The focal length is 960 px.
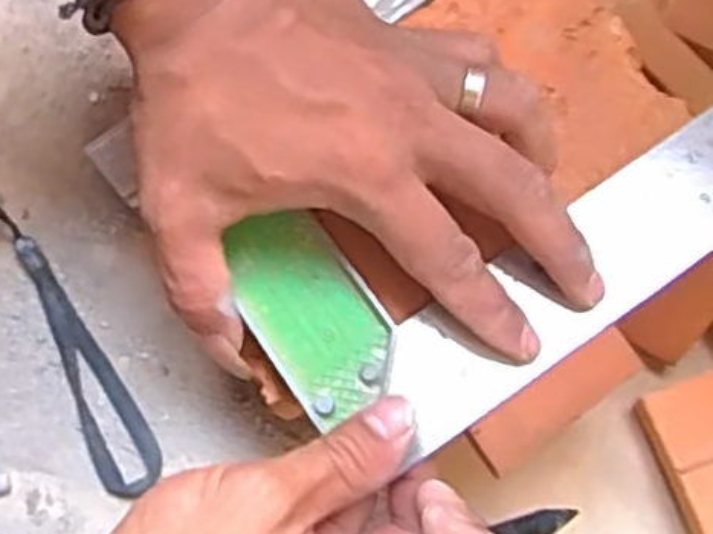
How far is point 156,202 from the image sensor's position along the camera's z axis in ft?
0.984

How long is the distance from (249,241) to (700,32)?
21.5 centimetres

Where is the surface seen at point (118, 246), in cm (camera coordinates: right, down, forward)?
(-10.1, -0.9, 40.9)

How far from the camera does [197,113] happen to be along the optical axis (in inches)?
11.39

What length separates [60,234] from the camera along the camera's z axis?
16.15 inches

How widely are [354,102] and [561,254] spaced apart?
0.080m

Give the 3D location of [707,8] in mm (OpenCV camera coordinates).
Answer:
(151, -111, 405)

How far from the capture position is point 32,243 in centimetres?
40.4

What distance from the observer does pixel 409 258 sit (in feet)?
0.976

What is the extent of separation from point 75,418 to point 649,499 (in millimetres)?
231

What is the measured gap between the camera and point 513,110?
307 mm

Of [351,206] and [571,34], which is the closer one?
[351,206]

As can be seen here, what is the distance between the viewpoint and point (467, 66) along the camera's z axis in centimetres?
31.1

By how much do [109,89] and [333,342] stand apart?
179 mm

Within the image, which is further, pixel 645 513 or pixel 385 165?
pixel 645 513

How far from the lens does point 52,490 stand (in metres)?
0.385

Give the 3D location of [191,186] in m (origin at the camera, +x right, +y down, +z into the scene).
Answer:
(-0.051, -0.025, 0.298)

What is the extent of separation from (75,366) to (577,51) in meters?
0.238

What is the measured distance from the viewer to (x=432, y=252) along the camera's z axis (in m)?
0.296

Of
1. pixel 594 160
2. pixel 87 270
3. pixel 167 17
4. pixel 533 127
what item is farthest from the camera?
pixel 87 270

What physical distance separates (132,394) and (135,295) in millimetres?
42

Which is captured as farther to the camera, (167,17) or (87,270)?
(87,270)

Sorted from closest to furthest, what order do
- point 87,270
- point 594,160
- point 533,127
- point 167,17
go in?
point 167,17
point 533,127
point 594,160
point 87,270
